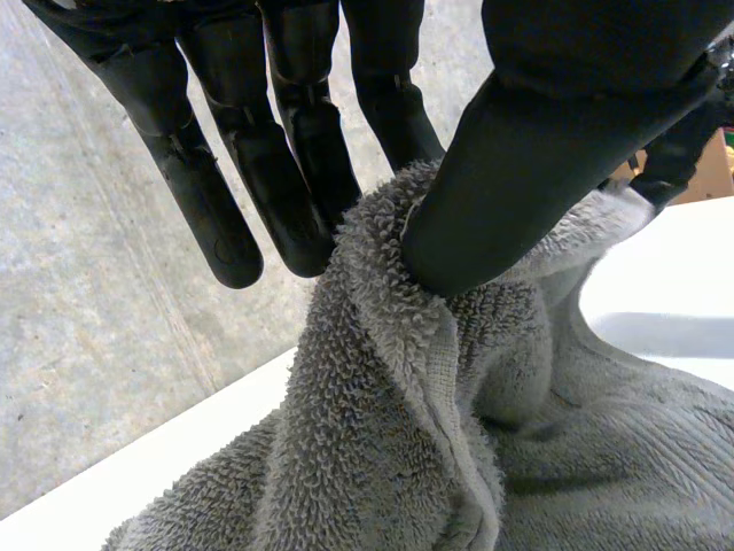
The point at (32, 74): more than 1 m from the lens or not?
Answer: No
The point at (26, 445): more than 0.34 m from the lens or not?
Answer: Yes
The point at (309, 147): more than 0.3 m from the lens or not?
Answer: No
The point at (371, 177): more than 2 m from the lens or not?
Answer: No
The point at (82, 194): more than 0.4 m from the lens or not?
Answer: Yes
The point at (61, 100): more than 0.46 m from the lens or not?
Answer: Yes
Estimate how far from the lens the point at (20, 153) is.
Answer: 0.554 m
